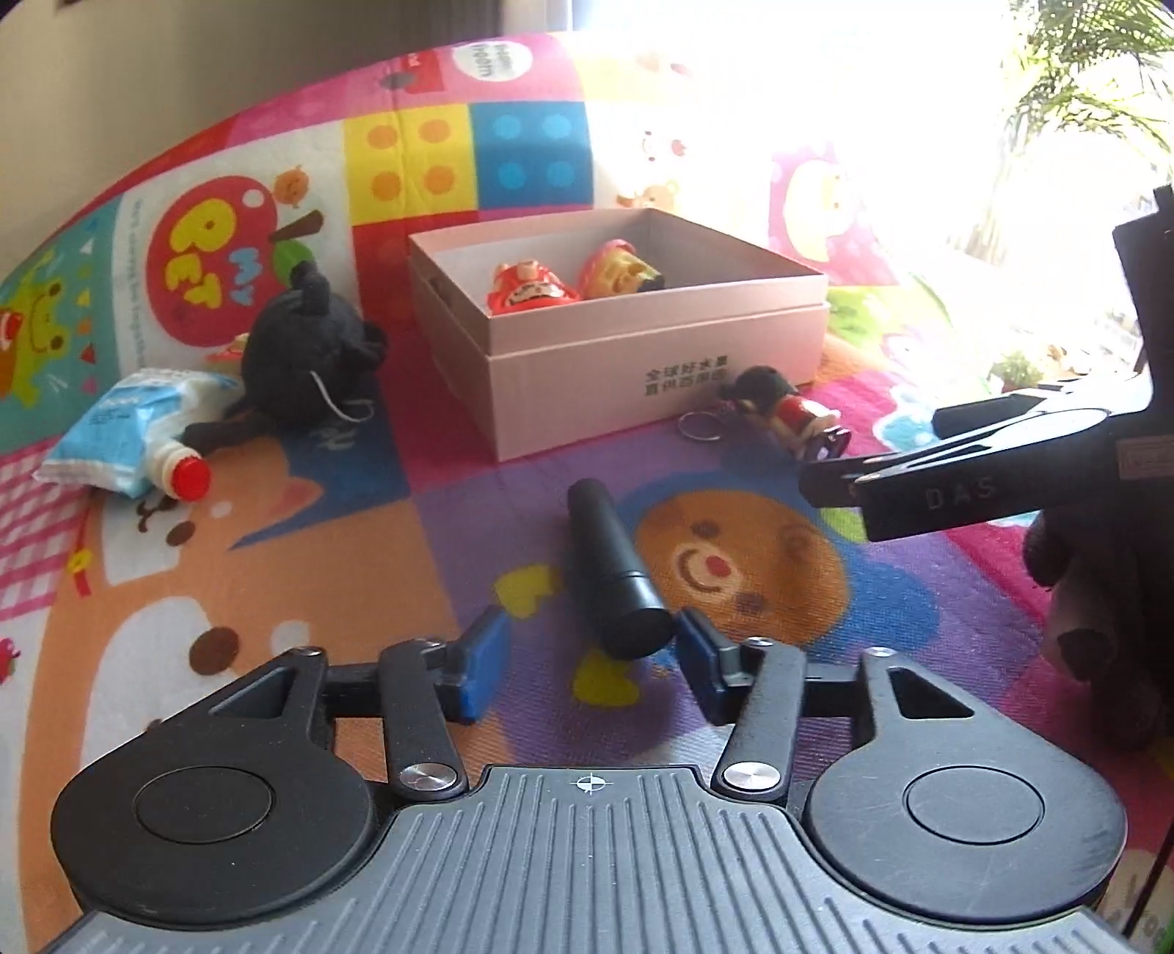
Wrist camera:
### If the small orange toy @ (523, 286) and the black plush @ (307, 332) were swept rightward together in the camera's view, which of the small orange toy @ (523, 286) or the black plush @ (307, 332) would be at the back, liable to be bumped from behind?
The black plush.

### Is it false that the black plush @ (307, 332) is closer to the camera than the black cylinder @ (629, 617)?
Yes.

### Suppose the photo is turned upside down. Does the black plush @ (307, 332) end up nearer the top than the black cylinder @ (629, 617)?
No.

